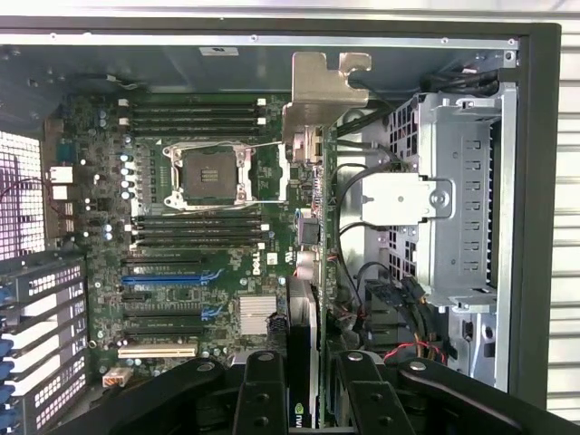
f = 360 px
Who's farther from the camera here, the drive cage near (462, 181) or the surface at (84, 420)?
The drive cage near (462, 181)

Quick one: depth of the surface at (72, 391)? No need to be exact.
Roughly 370 millimeters

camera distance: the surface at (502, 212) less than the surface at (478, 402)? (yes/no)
No

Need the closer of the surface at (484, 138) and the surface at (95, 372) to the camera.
The surface at (484, 138)

